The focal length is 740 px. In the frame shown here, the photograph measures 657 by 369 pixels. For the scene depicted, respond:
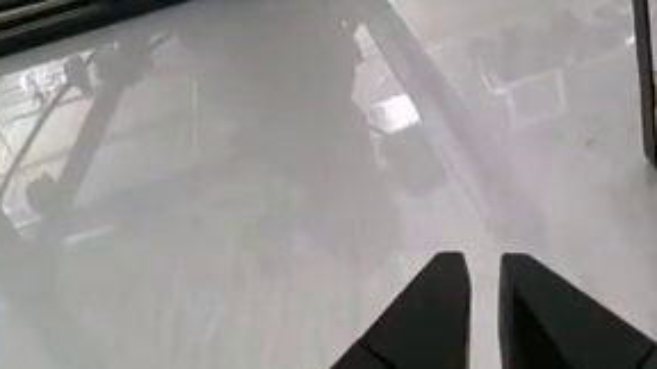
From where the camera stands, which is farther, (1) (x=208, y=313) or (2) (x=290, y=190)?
(2) (x=290, y=190)

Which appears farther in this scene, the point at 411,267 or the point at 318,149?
the point at 318,149

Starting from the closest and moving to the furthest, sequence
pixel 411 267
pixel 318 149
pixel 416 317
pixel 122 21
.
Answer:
pixel 416 317 → pixel 411 267 → pixel 318 149 → pixel 122 21

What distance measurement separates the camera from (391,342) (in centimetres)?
7.5

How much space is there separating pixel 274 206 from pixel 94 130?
0.196m

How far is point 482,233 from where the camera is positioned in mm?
313

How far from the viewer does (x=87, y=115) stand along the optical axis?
544 millimetres

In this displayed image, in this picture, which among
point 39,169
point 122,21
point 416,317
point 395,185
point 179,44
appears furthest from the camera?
point 122,21

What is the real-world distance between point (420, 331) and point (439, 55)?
406 millimetres

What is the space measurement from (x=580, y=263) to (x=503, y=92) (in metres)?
0.151

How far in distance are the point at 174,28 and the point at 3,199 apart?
238mm

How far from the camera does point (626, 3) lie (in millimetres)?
456

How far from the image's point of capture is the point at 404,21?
1.730ft

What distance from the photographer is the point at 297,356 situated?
0.285 meters

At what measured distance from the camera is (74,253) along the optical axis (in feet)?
1.300

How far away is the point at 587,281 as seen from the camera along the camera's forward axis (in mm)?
272

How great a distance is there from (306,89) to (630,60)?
0.657ft

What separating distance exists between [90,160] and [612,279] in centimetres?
33.4

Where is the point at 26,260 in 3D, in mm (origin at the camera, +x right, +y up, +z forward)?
(-154, -39, 404)

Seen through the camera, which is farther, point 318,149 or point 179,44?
point 179,44

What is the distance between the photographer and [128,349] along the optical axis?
31.9 centimetres

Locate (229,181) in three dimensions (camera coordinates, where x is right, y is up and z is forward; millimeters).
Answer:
(-52, 2, 414)

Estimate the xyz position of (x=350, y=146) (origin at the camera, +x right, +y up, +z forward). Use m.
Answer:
(0.013, 0.021, 0.407)
